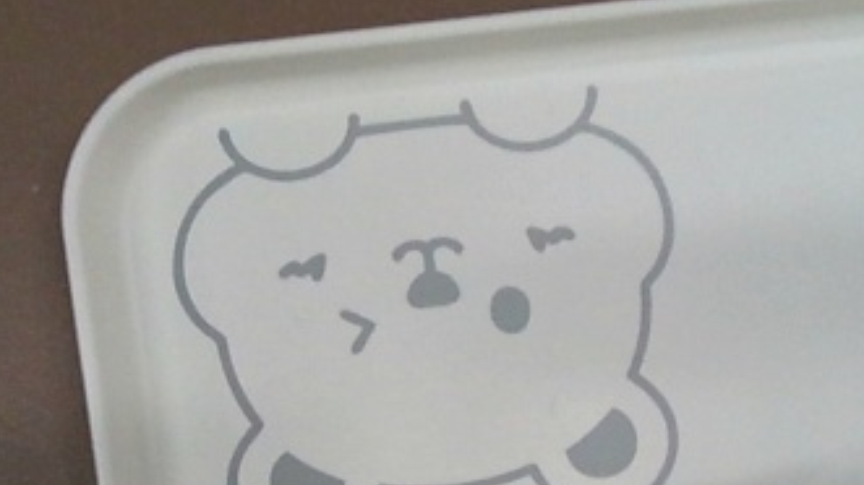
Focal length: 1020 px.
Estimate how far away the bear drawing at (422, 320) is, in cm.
21.2
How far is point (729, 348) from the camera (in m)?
0.214
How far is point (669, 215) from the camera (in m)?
0.213
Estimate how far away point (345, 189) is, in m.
0.209
